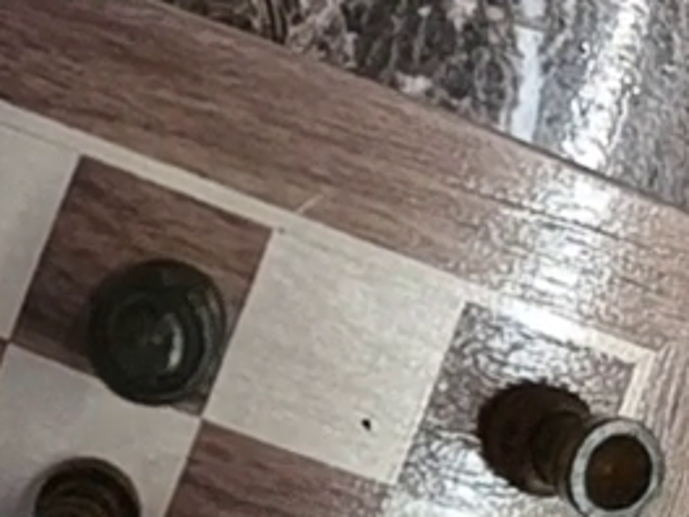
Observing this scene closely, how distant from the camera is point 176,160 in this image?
12.8 cm

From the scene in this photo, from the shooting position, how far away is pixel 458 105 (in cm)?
16.0

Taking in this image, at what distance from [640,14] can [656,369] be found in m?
0.071

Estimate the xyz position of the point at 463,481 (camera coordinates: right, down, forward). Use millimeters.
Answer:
(18, 34, 133)

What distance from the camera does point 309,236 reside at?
0.131 meters

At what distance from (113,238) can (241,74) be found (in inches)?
1.21

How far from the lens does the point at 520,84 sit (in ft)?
0.531

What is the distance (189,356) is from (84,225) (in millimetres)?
51

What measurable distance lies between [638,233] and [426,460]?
0.048 meters

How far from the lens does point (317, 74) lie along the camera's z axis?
0.432 ft

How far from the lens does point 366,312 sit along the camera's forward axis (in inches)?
5.19

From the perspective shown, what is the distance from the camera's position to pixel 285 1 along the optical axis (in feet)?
0.511

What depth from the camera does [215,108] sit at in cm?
12.9

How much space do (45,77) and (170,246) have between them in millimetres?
32

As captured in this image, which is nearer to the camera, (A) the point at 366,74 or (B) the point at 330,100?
(B) the point at 330,100

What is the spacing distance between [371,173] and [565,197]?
0.101 ft

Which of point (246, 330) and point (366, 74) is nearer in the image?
point (246, 330)

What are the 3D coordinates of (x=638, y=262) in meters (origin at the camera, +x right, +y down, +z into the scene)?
(0.047, 0.001, 0.138)

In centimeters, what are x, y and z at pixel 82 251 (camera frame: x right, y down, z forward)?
(-3.8, -0.1, 12.6)

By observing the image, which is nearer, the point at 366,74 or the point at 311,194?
the point at 311,194

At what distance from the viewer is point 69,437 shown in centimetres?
12.5
